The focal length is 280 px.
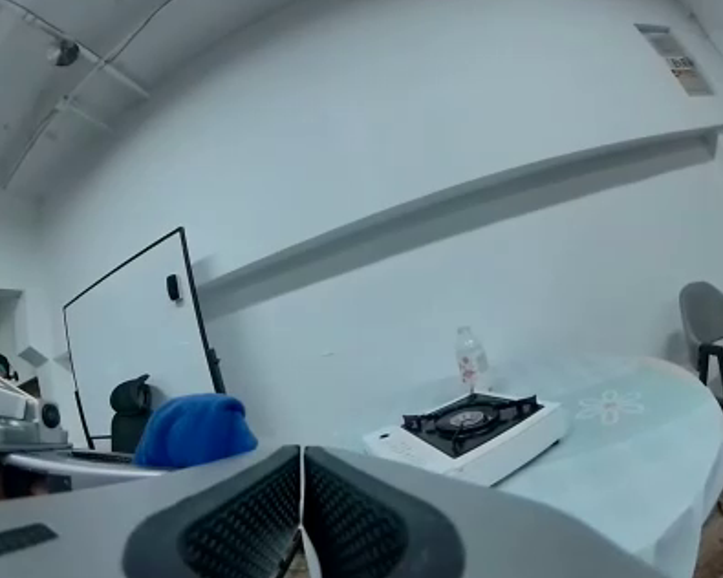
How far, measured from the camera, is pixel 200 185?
4.002 feet

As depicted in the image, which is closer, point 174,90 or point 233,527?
point 233,527

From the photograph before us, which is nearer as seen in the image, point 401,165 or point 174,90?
point 401,165

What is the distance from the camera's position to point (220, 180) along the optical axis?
3.950 feet

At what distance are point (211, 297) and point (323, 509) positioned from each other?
145.7cm

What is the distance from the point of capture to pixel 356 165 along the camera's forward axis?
3.684 ft

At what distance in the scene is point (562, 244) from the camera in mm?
1139

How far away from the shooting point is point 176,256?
1.024 metres

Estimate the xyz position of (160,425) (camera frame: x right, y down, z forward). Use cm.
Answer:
(-11.2, 7.8, 12.0)

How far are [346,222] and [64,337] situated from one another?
2.204m

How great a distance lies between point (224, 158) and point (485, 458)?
152.6cm

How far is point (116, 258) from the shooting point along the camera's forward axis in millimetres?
1270

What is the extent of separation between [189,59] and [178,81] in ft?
0.606

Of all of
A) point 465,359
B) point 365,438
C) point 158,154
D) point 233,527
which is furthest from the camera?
point 158,154

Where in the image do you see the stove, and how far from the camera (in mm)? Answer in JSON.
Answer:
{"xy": [467, 434], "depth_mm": 459}

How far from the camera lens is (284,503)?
8.5cm

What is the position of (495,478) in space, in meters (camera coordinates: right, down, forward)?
(0.226, 0.296, 0.380)

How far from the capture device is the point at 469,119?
108.6cm
